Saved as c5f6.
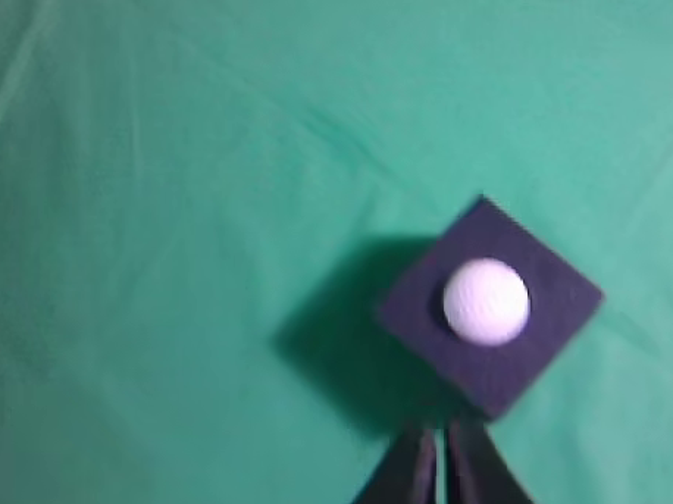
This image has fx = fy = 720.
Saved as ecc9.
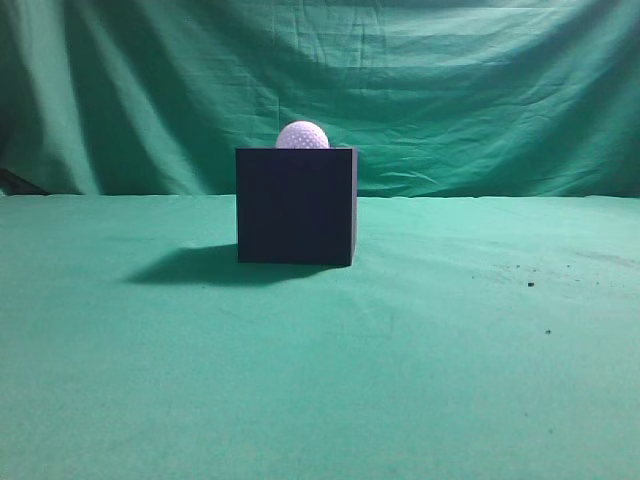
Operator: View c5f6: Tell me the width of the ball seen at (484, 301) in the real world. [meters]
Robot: 0.044 m
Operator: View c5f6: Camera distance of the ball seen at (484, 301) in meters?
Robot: 0.358 m
